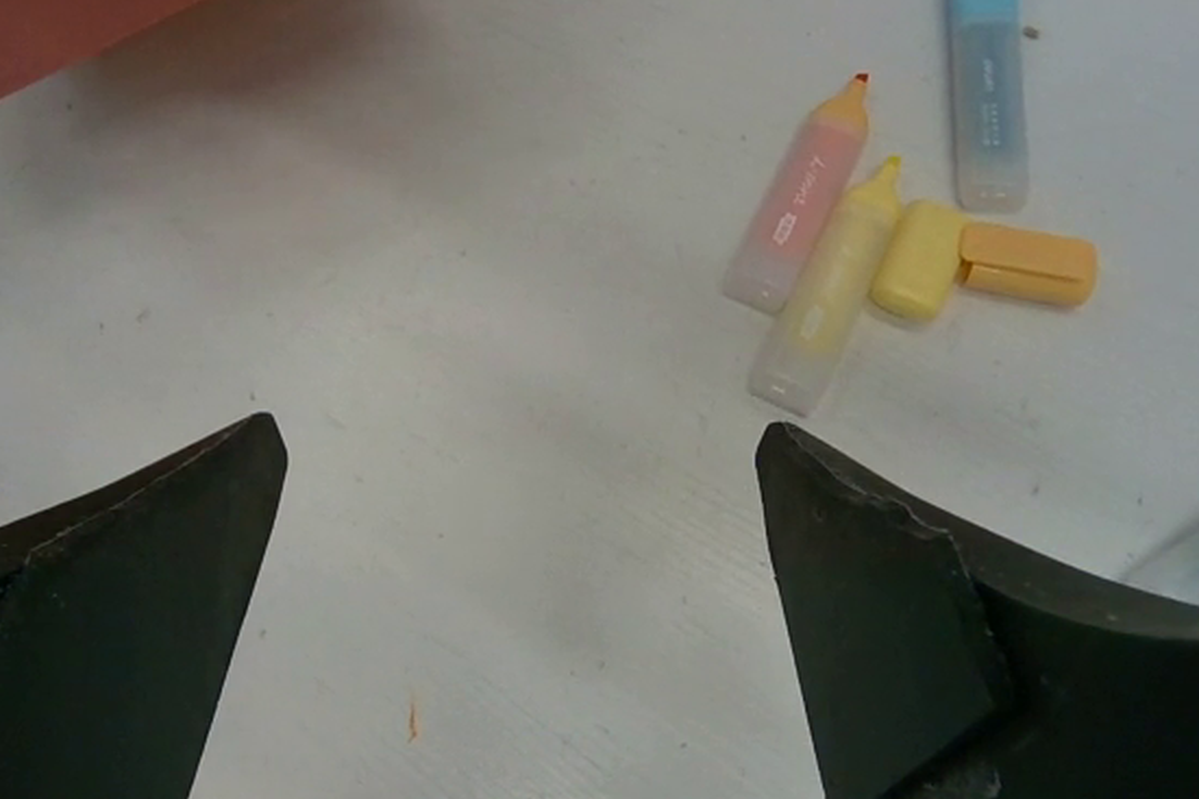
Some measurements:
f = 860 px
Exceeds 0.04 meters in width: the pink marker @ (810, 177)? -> Nope.
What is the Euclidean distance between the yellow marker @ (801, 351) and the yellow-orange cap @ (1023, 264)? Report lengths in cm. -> 7.9 centimeters.
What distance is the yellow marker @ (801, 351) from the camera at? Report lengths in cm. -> 29.1 centimeters.
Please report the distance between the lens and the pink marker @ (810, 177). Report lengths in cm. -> 31.0 centimeters.
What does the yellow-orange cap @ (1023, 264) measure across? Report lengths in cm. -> 2.2 centimeters.
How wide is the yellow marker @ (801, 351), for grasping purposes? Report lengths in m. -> 0.022 meters.
